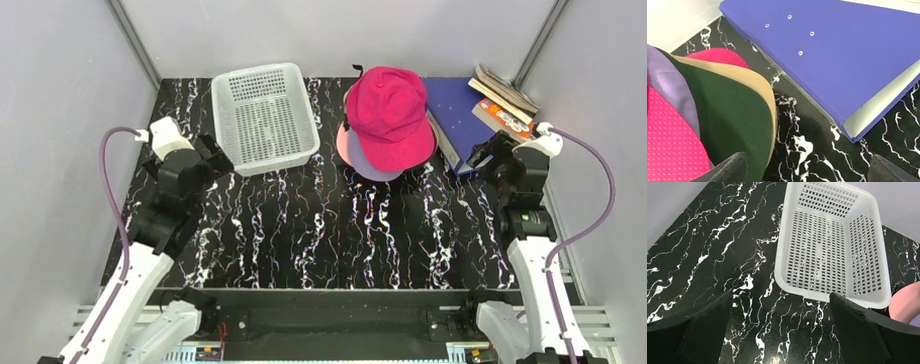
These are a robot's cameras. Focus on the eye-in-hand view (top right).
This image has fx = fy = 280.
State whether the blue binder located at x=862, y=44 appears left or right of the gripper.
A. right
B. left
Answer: A
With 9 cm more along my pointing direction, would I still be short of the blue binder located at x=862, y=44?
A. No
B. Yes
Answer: B
